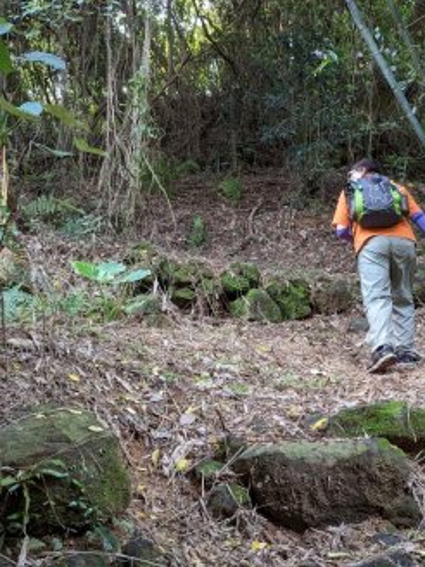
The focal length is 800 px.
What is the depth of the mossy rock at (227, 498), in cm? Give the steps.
Edges: (205, 500), (249, 500)
Real span ≈ 17.6 cm
Span in the image = 249 − 205 = 44 px
Distance from the camera = focal length × real span ÷ span in the image = 800 × 17.6 ÷ 44 = 320.0 cm
